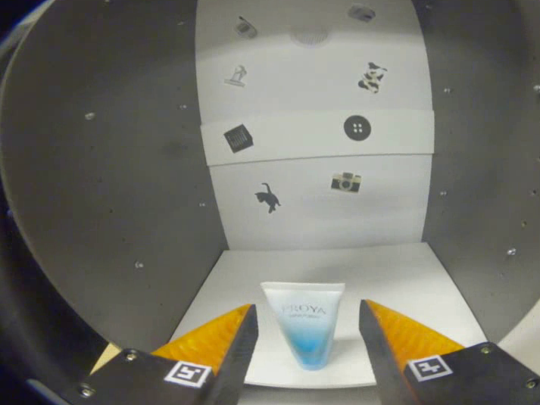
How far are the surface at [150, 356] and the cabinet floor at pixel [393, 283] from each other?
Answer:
28.5 cm
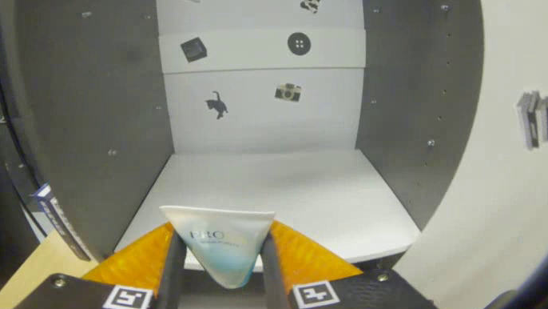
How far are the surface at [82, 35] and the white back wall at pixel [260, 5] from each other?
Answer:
29.7 cm
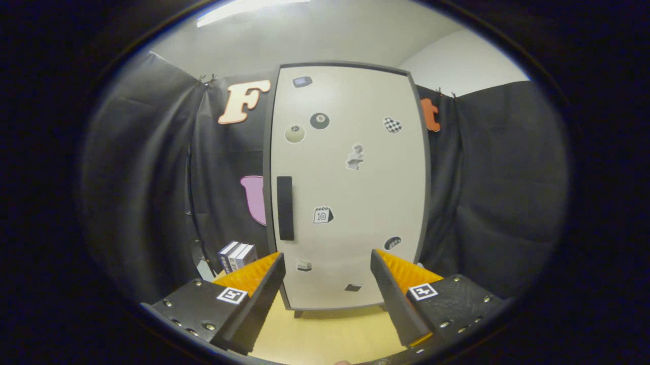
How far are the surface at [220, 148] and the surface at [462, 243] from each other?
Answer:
180.0 cm
